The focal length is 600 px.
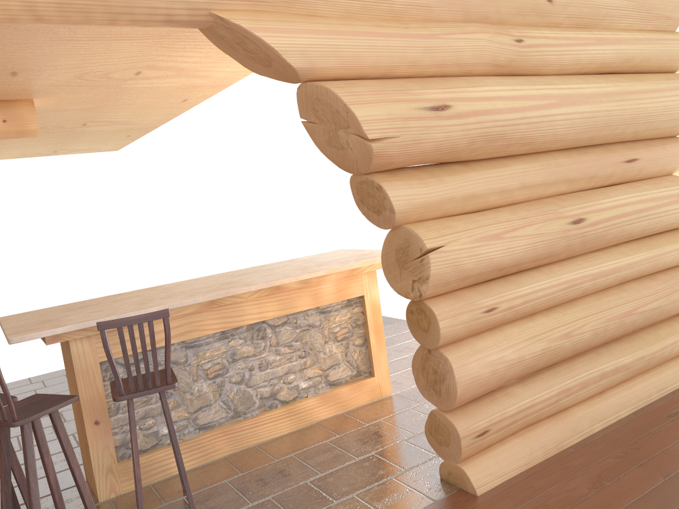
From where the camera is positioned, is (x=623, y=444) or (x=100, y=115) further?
(x=100, y=115)

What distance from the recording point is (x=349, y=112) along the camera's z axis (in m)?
3.06

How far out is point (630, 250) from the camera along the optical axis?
14.8 feet

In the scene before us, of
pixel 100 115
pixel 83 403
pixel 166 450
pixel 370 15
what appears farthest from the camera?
pixel 100 115

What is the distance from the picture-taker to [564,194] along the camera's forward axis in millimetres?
4253

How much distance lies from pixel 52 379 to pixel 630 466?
6695 millimetres

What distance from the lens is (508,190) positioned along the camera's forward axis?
152 inches

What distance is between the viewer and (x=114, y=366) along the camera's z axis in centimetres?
347

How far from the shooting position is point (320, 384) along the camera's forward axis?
5073 mm

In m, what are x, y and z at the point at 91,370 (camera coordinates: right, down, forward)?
(-1.67, 0.78, 4.02)

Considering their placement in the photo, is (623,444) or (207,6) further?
(623,444)

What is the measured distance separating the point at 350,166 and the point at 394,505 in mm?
2003

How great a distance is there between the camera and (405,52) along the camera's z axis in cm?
333

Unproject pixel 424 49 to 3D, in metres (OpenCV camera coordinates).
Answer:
(0.48, -1.17, 3.40)

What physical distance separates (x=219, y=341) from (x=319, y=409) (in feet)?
3.49

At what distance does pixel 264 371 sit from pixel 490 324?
1.94 m

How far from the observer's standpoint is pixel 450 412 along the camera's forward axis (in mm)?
3657

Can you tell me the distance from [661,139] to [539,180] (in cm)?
168

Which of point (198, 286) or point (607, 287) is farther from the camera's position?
point (198, 286)

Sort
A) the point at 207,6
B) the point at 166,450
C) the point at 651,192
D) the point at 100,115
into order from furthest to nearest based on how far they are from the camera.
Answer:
the point at 100,115, the point at 651,192, the point at 166,450, the point at 207,6

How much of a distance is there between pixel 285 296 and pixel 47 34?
2444 mm

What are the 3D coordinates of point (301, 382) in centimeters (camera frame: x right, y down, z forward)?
(-32, 106, 498)

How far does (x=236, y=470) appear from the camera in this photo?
14.0 feet
